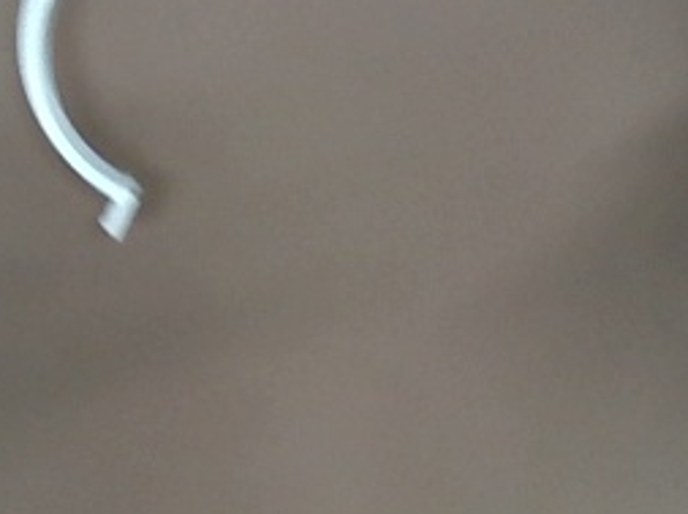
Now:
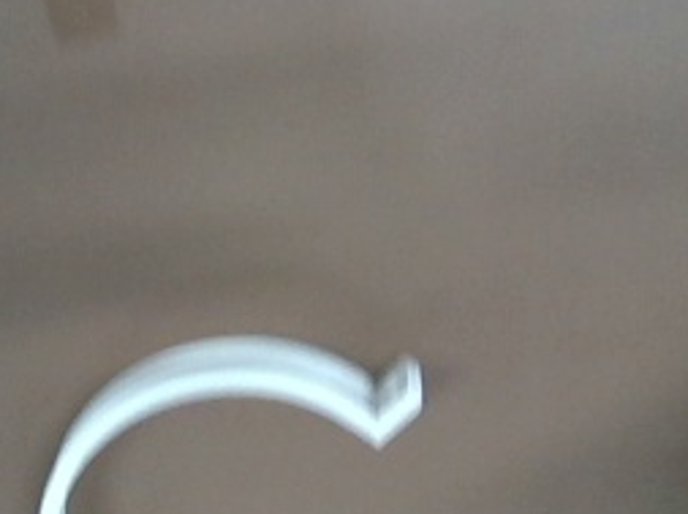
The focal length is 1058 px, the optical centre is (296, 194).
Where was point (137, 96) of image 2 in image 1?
out of view
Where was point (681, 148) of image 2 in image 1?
out of view
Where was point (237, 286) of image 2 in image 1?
out of view
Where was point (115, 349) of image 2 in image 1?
out of view
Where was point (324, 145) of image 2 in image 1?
out of view
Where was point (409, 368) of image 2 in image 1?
out of view
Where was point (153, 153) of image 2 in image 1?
out of view
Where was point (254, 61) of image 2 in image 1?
out of view
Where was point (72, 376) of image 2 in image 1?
out of view
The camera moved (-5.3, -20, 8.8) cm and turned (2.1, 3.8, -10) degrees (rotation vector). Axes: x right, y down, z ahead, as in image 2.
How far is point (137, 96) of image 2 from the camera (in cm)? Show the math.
In image 1: out of view, so can't triangulate
Depth by eye ≈ 38.4 cm
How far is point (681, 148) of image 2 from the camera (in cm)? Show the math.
In image 1: out of view, so can't triangulate
Depth by eye ≈ 40.1 cm
